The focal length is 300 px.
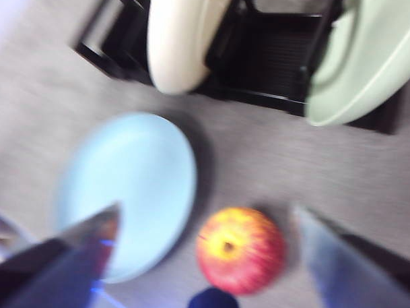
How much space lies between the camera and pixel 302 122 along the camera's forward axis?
316mm

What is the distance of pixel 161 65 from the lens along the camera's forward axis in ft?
0.821

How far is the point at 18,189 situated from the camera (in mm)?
483

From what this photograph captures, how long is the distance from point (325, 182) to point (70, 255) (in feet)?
0.816

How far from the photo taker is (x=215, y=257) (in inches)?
9.67

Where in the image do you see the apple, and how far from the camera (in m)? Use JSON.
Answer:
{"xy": [240, 251], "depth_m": 0.238}

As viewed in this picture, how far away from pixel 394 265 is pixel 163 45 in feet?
0.685

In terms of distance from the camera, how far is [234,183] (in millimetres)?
326

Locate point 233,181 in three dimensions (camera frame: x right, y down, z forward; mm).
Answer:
(31, 29, 328)

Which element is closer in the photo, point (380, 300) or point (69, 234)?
point (380, 300)

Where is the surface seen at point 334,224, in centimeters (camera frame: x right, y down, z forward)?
(4.6, 2.5, 10.7)

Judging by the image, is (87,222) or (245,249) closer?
(87,222)

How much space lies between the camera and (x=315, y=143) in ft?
0.991

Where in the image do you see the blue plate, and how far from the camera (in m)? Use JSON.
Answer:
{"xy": [125, 192], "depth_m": 0.380}

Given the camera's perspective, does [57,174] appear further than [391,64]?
Yes

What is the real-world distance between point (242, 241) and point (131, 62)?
31.5 cm

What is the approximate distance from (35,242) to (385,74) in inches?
17.96

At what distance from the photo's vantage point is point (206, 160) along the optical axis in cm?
35.2

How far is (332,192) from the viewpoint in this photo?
279 millimetres
